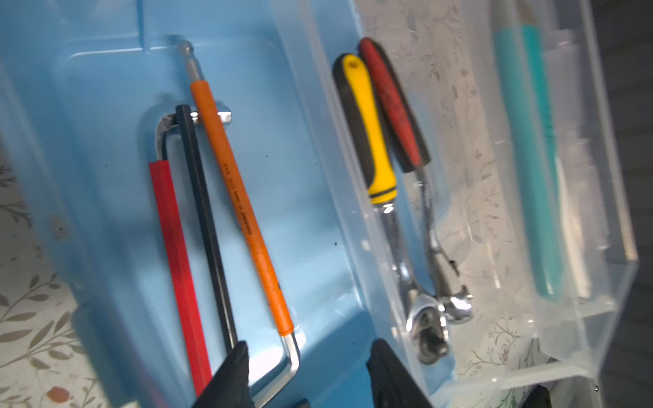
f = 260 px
Need the closer of pixel column 374, row 118 and the orange hex key @ column 242, row 213 to the camera. Answer in a sentence. Answer: Between pixel column 374, row 118 and the orange hex key @ column 242, row 213, the one that comes first in depth is pixel column 374, row 118.
Which has more distance from the camera: pixel column 395, row 358 or pixel column 518, row 356? Answer in a sentence. Answer: Between pixel column 518, row 356 and pixel column 395, row 358, the more distant from the lens is pixel column 518, row 356.
Which of these is closer to the viewer: pixel column 526, row 400 or pixel column 108, row 13? Answer in a sentence. Answer: Weighing pixel column 526, row 400 against pixel column 108, row 13 for camera distance, the nearer is pixel column 108, row 13.
please estimate depth for pixel column 443, row 17
Answer in a sentence. Answer: The depth of pixel column 443, row 17 is 32.5 cm.
Pixel column 485, row 362 is how far from the camera? Answer in a sentence. Answer: The camera sees pixel column 485, row 362 at a depth of 33.0 cm.
